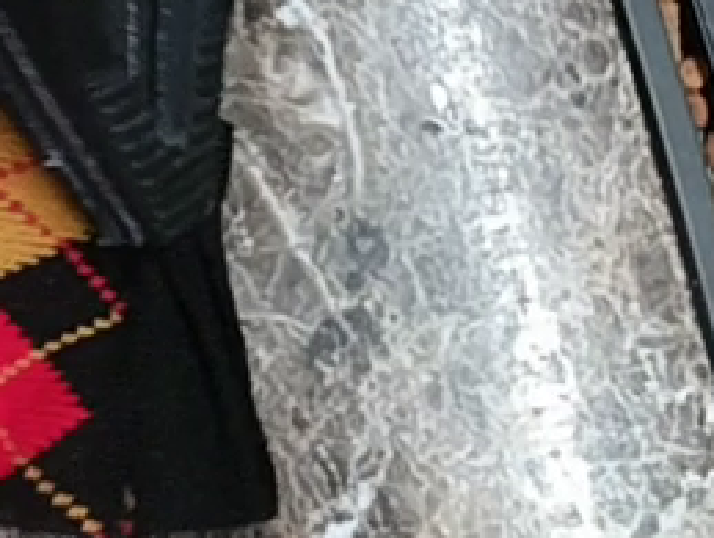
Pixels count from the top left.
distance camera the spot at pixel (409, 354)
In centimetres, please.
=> Close to 17.1 centimetres.
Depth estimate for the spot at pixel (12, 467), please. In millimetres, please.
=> Its depth is about 156 millimetres.
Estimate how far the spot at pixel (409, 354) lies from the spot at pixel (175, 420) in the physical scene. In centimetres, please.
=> Best guess: 4.3 centimetres.
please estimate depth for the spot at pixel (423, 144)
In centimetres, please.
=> It's about 17.8 centimetres away.
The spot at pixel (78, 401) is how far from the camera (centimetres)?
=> Depth: 15.7 centimetres.
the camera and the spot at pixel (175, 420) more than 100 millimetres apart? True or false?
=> True
